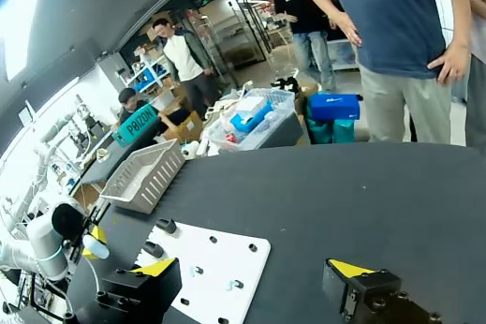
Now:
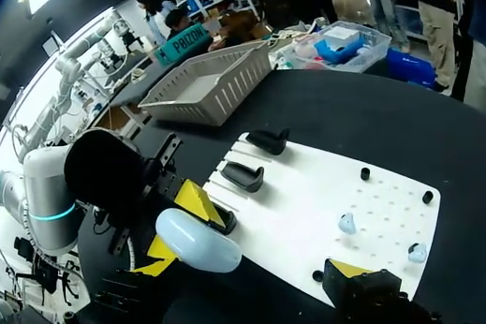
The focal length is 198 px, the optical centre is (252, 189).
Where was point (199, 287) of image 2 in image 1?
hidden
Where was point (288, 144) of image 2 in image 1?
[178, 225]
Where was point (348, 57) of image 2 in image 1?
[256, 125]
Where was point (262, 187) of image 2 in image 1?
[163, 254]
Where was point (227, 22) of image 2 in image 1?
[178, 92]
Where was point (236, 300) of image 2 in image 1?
hidden
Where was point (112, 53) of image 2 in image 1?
[79, 132]
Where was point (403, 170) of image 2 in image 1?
[245, 229]
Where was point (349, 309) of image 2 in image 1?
on the gripper
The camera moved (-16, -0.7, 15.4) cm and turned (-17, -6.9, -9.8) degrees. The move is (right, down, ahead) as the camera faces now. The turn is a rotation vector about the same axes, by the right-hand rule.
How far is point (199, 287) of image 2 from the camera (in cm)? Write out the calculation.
Same point in image 1: hidden, so can't triangulate
Depth ≈ 21.9 cm
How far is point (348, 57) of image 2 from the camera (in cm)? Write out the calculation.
Same point in image 1: (256, 125)
Lens distortion: too large to triangulate
Depth ≈ 50.2 cm
